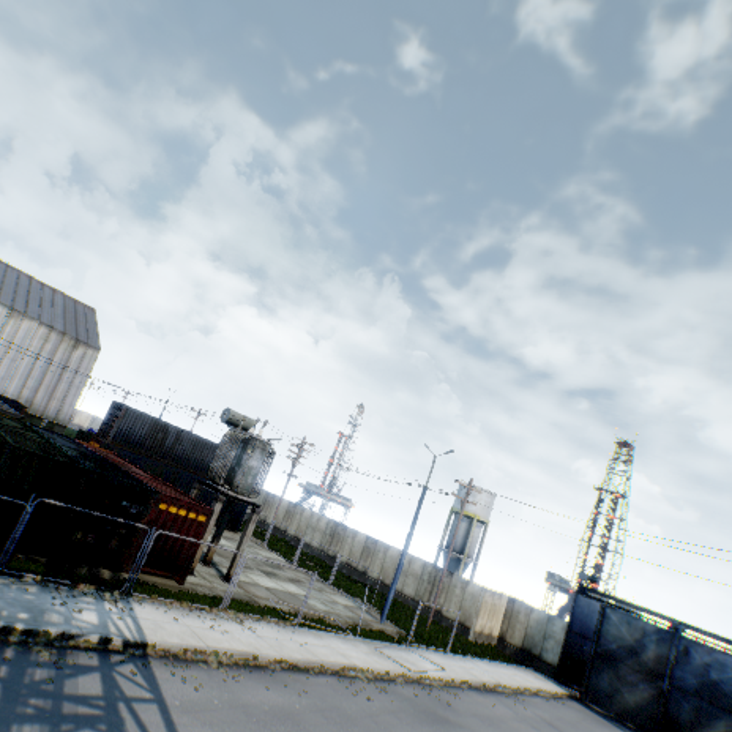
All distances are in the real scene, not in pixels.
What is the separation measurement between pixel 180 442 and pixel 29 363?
83.7 ft

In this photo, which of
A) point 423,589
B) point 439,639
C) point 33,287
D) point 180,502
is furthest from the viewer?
point 33,287

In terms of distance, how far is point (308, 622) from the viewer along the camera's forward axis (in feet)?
69.8

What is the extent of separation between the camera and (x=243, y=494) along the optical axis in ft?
74.3

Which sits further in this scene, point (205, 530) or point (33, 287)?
point (33, 287)

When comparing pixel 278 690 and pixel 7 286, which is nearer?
pixel 278 690

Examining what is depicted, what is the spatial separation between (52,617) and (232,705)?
4.82m

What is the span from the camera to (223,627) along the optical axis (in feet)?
52.8

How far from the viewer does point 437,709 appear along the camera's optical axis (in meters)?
18.0

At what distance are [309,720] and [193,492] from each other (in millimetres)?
12746

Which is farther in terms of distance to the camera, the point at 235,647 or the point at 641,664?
the point at 641,664

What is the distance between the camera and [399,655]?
883 inches

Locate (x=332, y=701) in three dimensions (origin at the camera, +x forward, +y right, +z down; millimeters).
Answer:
(14508, -1071, 9706)

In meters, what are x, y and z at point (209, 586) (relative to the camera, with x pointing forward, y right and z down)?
(20.34, -6.62, 9.19)

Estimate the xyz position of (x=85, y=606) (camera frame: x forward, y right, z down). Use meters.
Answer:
(12.92, -7.64, 6.56)

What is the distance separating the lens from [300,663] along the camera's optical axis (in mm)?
16221

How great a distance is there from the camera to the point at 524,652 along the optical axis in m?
35.0

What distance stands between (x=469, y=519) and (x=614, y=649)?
25.8 meters

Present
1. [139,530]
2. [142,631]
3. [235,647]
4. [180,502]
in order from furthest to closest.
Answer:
[180,502] > [139,530] > [235,647] > [142,631]

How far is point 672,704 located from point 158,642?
30.1 metres

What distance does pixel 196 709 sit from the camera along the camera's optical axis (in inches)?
421

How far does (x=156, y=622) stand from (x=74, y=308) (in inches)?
2330

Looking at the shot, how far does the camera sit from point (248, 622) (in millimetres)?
17767
